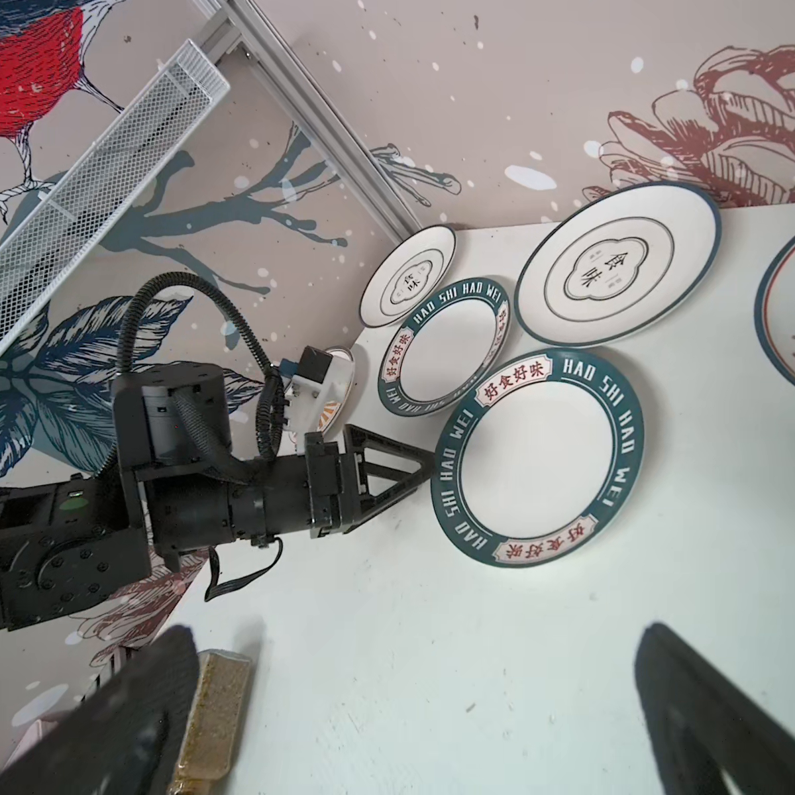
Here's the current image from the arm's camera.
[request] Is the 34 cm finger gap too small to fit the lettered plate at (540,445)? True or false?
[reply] false
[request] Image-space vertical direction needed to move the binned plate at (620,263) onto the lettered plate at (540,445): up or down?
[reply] down
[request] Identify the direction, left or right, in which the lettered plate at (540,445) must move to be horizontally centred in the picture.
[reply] left
